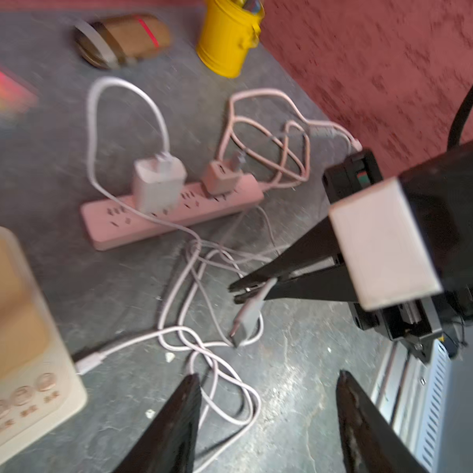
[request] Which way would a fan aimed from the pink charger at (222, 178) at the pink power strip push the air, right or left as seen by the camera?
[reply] left
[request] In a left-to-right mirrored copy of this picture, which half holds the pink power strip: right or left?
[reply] right
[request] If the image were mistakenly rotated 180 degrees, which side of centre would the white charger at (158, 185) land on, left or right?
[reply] right
